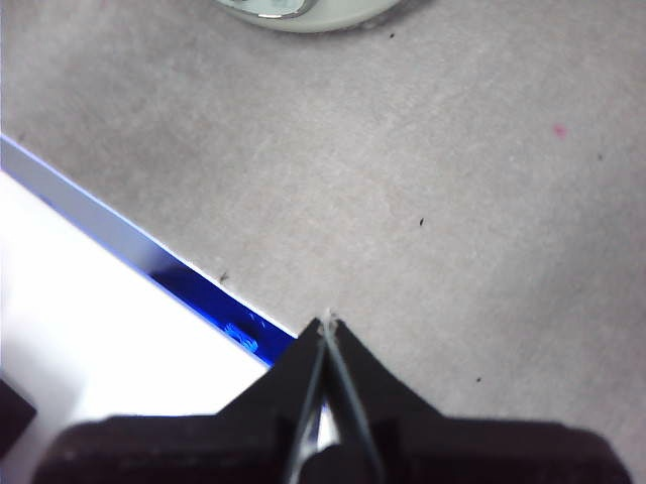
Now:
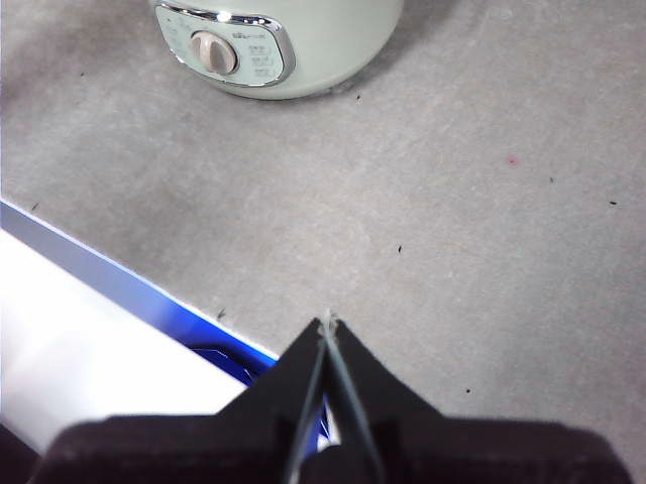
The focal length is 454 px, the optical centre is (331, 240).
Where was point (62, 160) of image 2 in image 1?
[50, 85]
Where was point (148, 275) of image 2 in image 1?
[146, 227]
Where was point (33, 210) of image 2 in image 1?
[21, 141]
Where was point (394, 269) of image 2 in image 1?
[413, 244]
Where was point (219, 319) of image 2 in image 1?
[222, 281]
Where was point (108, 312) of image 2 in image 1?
[103, 262]
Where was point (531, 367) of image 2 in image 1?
[547, 362]
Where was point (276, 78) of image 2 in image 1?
[295, 10]
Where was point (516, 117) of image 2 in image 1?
[570, 78]
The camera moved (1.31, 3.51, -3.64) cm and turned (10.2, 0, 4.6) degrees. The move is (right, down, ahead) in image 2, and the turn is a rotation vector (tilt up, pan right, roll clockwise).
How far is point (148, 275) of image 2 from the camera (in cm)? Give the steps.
Match in image 1: (146, 227)
Lens distortion: small
With the camera's turn undone = (146, 227) rotated by (-10.2, 0, -4.6) degrees = (146, 323)
Parallax in y = 323 − 275 = 48 px
Pixels from centre = 323 − 240 = 83 px
Depth = (focal length × move down − pixels from centre × move ahead) ÷ parallax = (454 × 3.51 − 83 × (-3.64)) ÷ 48 = (1593.54 − (-302.12)) ÷ 48 = 1895.66 ÷ 48 = 39.5 cm
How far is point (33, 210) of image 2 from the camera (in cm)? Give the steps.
Match in image 1: (21, 141)
Lens distortion: small
With the camera's turn undone = (21, 141) rotated by (-10.2, 0, -4.6) degrees = (23, 248)
Parallax in y = 248 − 210 = 38 px
Pixels from centre = 248 − 240 = 8 px
Depth = (focal length × move down − pixels from centre × move ahead) ÷ parallax = (454 × 3.51 − 8 × (-3.64)) ÷ 38 = (1593.54 − (-29.12)) ÷ 38 = 1622.66 ÷ 38 = 42.7 cm
